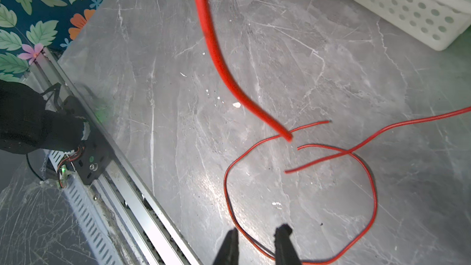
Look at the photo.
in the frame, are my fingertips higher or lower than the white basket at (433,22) lower
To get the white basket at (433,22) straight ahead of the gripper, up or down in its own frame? up
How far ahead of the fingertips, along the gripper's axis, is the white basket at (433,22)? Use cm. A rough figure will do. about 19 centimeters
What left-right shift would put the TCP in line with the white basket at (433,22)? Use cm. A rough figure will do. 20 centimeters right
